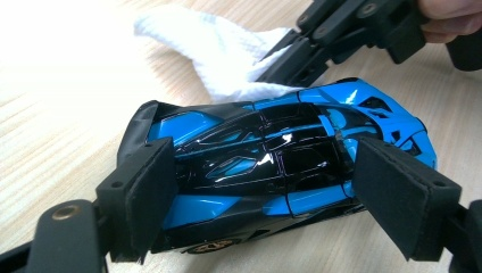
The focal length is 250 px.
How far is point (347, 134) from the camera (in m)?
0.11
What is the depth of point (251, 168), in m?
0.10
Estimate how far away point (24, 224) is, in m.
0.12
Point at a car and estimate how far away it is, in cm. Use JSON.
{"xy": [265, 151], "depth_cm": 10.3}
